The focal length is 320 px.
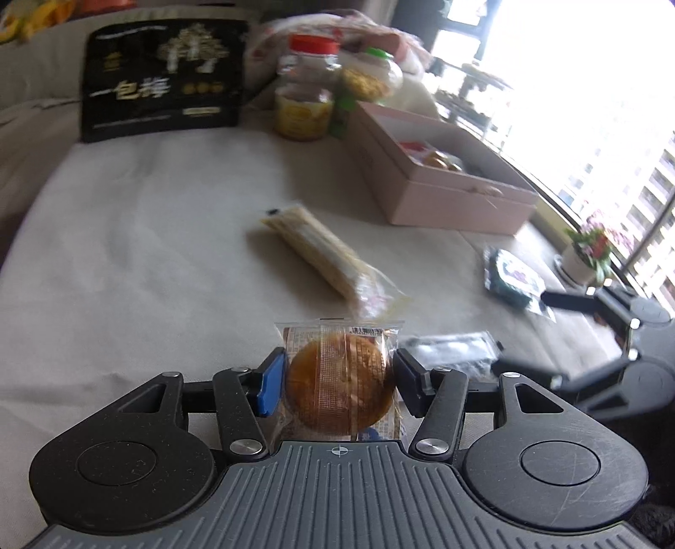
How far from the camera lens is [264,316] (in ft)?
0.660

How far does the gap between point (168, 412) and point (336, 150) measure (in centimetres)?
40.5

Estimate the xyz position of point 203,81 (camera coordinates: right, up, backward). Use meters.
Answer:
(-0.183, 0.268, -0.339)

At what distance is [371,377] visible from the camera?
0.402ft

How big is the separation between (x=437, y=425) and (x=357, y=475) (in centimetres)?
2.7

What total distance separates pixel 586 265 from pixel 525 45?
1.897 meters

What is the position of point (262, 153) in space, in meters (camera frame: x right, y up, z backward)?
(-0.093, 0.154, -0.359)

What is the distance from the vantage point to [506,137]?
197.5 cm

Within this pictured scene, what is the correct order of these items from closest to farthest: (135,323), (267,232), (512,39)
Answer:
(135,323), (267,232), (512,39)

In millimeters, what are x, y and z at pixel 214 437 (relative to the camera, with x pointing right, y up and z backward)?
(-64, -81, -139)

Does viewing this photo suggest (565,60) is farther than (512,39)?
No

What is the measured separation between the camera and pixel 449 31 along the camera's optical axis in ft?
7.347

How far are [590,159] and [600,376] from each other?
254.6cm

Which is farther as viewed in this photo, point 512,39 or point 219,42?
point 512,39

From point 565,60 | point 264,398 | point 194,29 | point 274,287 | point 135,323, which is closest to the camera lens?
point 264,398

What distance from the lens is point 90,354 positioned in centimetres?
14.4

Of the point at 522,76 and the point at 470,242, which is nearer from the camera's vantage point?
the point at 470,242

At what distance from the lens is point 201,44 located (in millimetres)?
310

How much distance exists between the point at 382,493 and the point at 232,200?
278 millimetres

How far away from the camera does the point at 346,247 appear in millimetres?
237

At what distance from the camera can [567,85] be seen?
1.599 m

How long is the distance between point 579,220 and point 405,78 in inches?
75.12

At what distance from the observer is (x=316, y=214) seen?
0.966 feet
